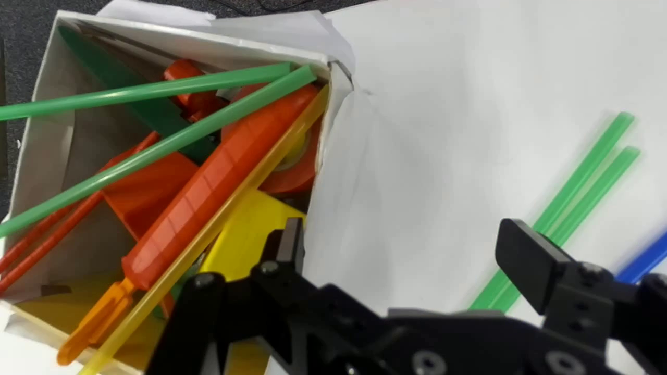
Between pixel (x=271, y=291) and the blue straw at (x=646, y=254), which is at greater depth?
A) pixel (x=271, y=291)
B) the blue straw at (x=646, y=254)
=> B)
i need the depth for pixel (x=157, y=15)
A) 19.4 centimetres
B) 41.9 centimetres
=> A)
Range to pixel (x=444, y=204)?
A) 23.2 centimetres
B) 16.4 centimetres
=> A)
Give the 3D distance separating pixel (x=157, y=15) and the blue straw at (x=646, y=254).
A) 29.9 centimetres
B) 6.2 centimetres
C) 2.8 centimetres
D) 13.6 centimetres
=> A)
What's the range from the camera to pixel (x=489, y=236)?
A) 41.3 centimetres
B) 22.4 centimetres
C) 6.6 centimetres
D) 12.1 centimetres
=> B)
Determine whether pixel (x=35, y=190) is located at a distance greater than 11 centimetres from the camera.
A) Yes
B) No
=> A)
